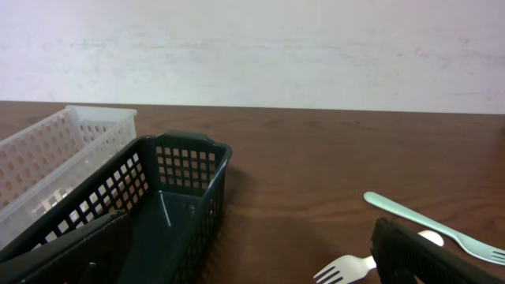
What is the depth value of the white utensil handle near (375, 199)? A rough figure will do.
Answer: Approx. 344 millimeters
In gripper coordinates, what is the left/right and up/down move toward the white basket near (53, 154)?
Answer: Left by 292 millimeters; down by 102 millimeters
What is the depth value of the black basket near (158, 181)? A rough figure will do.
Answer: Approx. 346 millimeters
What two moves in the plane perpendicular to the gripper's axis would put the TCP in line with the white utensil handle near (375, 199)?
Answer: Right by 168 millimeters; down by 144 millimeters
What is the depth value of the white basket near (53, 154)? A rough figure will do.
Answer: Approx. 374 millimeters
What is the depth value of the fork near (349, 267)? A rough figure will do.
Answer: Approx. 263 millimeters
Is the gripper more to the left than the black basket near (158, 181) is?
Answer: No
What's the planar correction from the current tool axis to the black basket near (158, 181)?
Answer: Left by 125 millimeters; down by 123 millimeters
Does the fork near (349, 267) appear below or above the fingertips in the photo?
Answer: Below
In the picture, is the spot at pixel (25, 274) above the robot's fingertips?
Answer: No
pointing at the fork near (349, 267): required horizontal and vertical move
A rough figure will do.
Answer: Right by 102 millimeters; down by 157 millimeters
